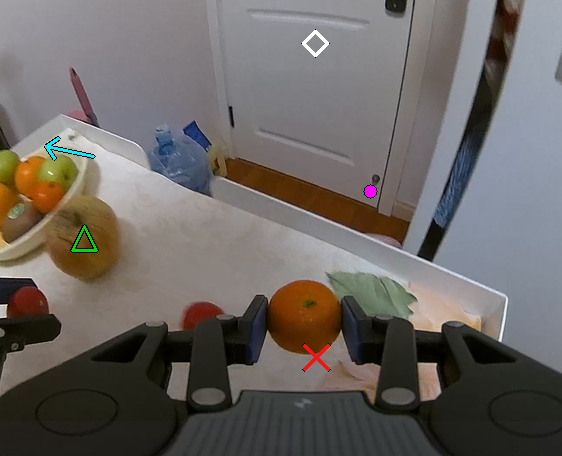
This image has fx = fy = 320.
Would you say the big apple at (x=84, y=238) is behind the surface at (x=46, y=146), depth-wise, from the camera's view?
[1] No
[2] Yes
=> [1]
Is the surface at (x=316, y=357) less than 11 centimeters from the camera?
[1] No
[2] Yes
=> [1]
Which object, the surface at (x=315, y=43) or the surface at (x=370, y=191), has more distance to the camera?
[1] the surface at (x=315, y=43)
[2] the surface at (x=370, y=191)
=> [2]
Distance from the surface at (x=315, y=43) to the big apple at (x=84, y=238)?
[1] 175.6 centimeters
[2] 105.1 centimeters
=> [2]
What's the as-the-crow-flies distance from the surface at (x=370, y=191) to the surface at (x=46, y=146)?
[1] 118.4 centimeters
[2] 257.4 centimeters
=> [1]
